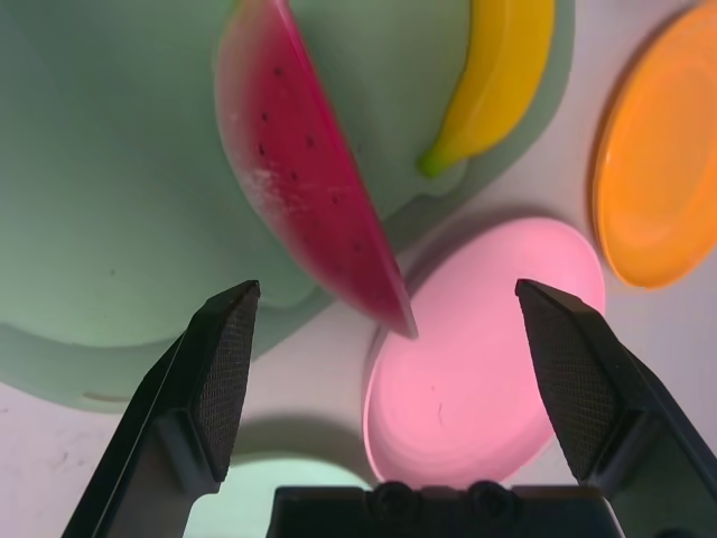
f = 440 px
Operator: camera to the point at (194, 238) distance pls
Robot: 7.3 in
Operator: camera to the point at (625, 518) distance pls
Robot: 3.1 in
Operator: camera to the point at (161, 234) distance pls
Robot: 7.1 in
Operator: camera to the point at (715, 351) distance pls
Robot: 17.0 in
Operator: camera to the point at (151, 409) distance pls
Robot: 3.1 in
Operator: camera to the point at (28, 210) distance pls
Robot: 6.2 in
